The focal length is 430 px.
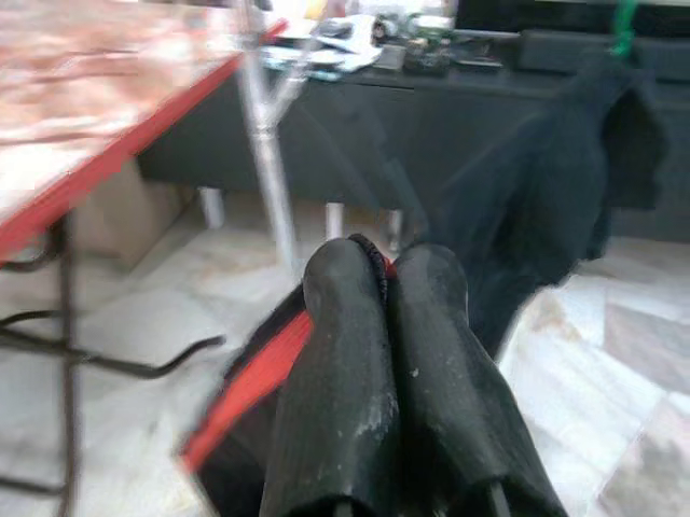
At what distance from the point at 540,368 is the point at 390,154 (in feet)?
1.873

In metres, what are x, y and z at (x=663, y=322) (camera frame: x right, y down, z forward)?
(0.778, 0.159, 1.060)

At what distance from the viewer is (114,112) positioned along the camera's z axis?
0.860 ft

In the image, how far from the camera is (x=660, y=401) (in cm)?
90.0

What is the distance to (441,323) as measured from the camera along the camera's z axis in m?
0.068

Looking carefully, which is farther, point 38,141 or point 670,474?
point 670,474

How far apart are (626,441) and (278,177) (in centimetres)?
84.9

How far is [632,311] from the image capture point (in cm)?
107.8

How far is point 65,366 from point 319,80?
66.1 cm

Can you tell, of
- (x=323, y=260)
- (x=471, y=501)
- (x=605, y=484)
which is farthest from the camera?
(x=605, y=484)

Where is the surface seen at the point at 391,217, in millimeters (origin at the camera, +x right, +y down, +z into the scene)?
(112, -106, 1113)

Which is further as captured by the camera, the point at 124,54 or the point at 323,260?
the point at 124,54

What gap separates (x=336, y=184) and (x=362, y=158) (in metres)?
0.096

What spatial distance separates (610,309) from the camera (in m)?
1.081

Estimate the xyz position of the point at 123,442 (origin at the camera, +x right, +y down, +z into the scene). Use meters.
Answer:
(-0.407, 0.333, 0.771)

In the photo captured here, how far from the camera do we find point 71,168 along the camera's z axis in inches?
8.14

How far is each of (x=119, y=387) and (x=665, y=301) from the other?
51.76 inches

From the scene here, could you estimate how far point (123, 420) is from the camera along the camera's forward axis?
80.1 cm

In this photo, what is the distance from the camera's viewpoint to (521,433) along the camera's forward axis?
66mm

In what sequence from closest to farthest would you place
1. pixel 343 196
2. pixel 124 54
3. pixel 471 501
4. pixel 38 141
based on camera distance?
pixel 471 501 → pixel 38 141 → pixel 124 54 → pixel 343 196

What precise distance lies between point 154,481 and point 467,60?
99.9cm

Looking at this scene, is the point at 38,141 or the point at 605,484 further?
the point at 605,484

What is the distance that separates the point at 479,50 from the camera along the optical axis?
95.6 cm
